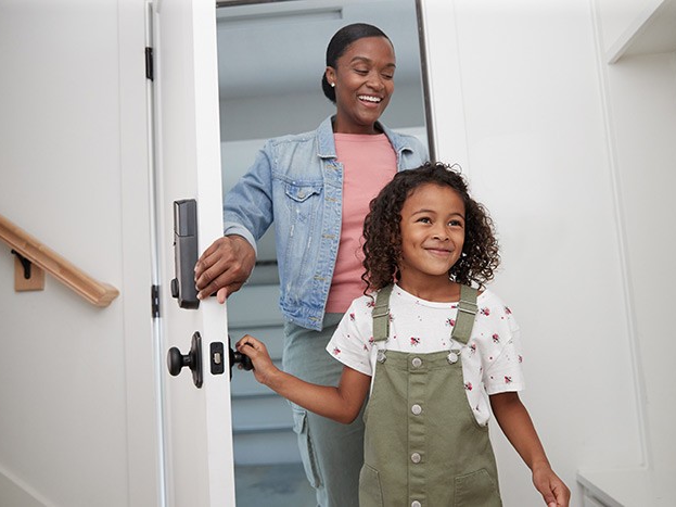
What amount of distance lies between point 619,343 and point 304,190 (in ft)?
2.82

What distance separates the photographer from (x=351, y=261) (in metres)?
1.55

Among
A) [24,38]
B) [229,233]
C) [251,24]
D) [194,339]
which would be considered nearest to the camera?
[194,339]

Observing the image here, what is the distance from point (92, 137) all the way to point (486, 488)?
147 cm

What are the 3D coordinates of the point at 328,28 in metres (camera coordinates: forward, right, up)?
(3.20, -0.04, 0.95)

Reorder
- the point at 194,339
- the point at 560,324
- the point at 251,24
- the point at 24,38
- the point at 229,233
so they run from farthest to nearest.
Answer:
the point at 251,24 > the point at 24,38 > the point at 560,324 > the point at 229,233 > the point at 194,339

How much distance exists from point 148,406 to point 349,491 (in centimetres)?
75

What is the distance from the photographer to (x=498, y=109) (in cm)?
189

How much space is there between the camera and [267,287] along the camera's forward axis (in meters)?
3.43

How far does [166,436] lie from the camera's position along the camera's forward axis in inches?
78.7

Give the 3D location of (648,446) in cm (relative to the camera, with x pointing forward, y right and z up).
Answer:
(179, 73, -46)

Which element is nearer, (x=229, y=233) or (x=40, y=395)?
(x=229, y=233)

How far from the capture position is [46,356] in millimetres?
2043

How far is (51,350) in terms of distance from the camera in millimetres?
2045

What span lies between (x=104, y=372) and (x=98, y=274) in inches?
10.5

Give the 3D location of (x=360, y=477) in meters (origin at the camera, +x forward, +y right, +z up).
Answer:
(1.26, 0.04, -0.37)

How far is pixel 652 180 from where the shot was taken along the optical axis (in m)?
1.82

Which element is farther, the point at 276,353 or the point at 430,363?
the point at 276,353

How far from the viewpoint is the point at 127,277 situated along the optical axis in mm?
2058

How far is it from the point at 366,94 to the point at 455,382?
71 centimetres

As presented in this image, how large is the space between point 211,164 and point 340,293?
556 millimetres

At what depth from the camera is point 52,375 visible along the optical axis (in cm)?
204

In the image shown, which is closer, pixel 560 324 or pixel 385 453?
pixel 385 453
